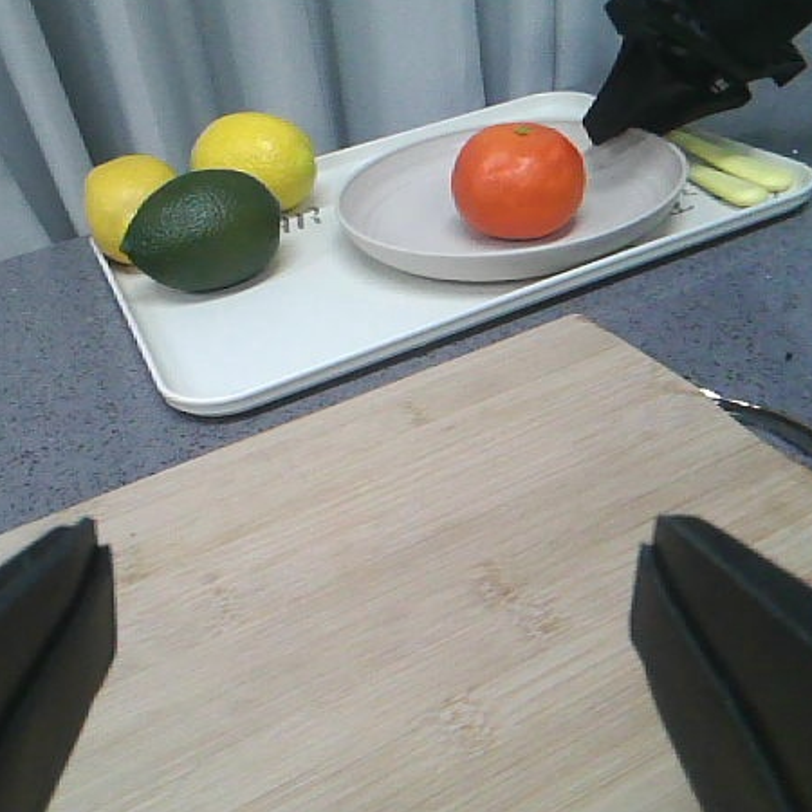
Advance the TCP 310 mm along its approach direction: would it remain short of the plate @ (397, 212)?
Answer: Yes
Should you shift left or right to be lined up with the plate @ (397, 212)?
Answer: right
